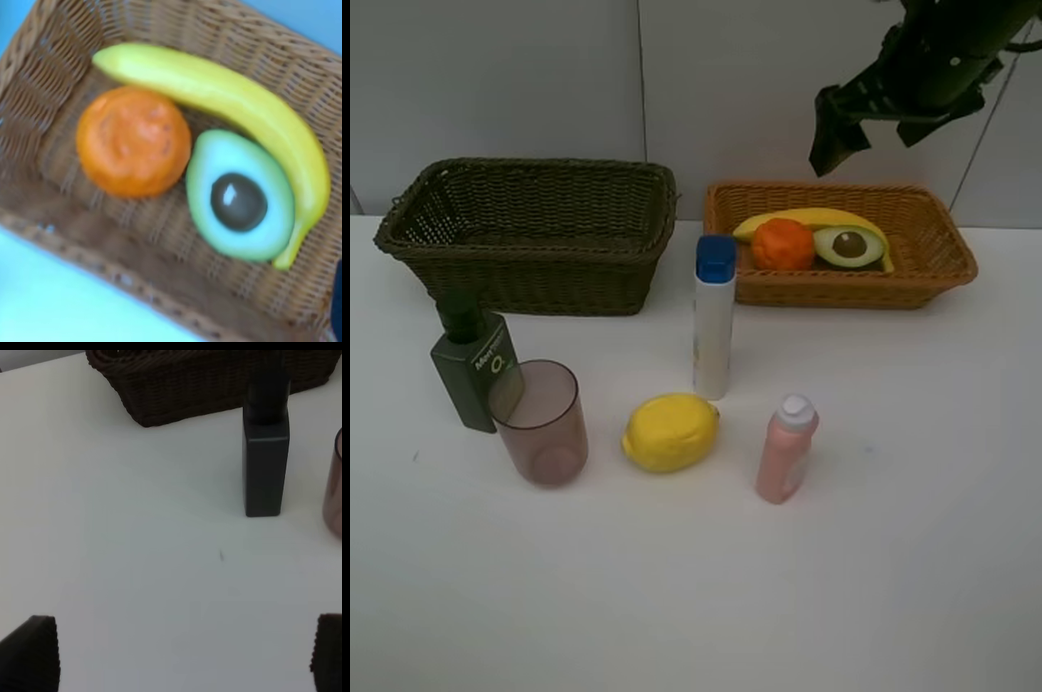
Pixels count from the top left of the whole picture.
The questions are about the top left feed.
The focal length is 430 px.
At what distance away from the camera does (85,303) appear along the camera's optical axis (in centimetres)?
30.4

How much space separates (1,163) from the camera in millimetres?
270

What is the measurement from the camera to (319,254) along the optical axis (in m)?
0.314

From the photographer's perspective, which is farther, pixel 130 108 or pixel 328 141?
pixel 328 141

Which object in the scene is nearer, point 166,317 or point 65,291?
point 166,317

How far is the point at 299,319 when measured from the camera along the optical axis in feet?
1.009

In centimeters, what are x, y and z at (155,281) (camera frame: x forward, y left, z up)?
(25.3, 0.9, -6.5)

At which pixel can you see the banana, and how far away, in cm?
[223,89], 28.0 cm

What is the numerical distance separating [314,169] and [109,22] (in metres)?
0.175

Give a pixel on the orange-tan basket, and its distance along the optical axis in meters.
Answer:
(10, 113), 0.267 meters

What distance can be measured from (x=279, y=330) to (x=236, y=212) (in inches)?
3.56

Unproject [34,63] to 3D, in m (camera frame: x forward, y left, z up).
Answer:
(0.267, 0.085, 0.067)

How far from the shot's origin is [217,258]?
307 millimetres

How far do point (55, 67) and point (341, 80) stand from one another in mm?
187

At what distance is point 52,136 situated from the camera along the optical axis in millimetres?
307

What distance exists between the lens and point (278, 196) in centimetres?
26.7

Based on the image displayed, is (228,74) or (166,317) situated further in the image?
(228,74)

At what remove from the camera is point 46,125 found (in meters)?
0.304

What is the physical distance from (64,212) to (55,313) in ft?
0.260
